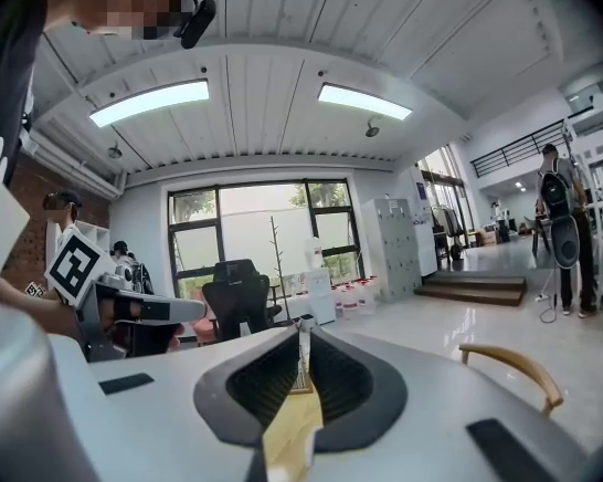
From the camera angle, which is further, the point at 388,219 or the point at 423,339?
the point at 388,219

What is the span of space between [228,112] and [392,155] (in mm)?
3326

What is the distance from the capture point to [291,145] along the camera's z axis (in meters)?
2.62

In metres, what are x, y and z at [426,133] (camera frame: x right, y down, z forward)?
(2.314, -2.010, 2.342)

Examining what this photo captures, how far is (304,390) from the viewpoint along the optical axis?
1.089 ft

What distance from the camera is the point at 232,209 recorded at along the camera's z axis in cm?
290.0

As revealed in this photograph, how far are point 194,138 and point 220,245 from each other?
1.75m

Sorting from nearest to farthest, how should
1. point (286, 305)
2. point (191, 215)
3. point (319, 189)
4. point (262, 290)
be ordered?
point (262, 290), point (286, 305), point (191, 215), point (319, 189)

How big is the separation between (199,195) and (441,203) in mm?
6289

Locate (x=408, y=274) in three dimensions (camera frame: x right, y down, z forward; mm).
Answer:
(1969, 614, 2735)

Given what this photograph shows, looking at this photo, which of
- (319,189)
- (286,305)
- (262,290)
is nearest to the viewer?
(262,290)

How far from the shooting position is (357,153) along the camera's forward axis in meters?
3.08

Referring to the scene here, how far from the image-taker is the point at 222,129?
1950mm

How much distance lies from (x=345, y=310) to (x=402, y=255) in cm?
144.9

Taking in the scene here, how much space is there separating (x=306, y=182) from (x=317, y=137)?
0.96 meters

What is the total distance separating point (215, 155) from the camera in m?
2.47

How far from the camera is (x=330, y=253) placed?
330.3 centimetres

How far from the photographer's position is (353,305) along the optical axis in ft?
7.81

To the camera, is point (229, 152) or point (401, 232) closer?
point (229, 152)

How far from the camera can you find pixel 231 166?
2580 millimetres

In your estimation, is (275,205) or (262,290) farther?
(275,205)

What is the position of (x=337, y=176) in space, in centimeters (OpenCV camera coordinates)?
(76.6, -138.5, 340.0)

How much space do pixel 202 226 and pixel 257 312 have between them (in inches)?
85.86
